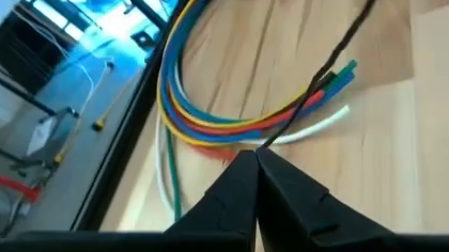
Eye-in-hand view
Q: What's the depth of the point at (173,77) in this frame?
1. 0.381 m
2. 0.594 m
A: 1
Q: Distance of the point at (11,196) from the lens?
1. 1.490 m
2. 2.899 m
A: 2
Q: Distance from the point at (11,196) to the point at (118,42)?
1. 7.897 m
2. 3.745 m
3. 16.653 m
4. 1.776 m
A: 4
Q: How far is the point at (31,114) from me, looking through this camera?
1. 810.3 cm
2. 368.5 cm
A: 2
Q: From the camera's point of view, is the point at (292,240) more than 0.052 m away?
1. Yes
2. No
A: 1
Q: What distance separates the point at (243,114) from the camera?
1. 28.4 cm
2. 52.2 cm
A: 1
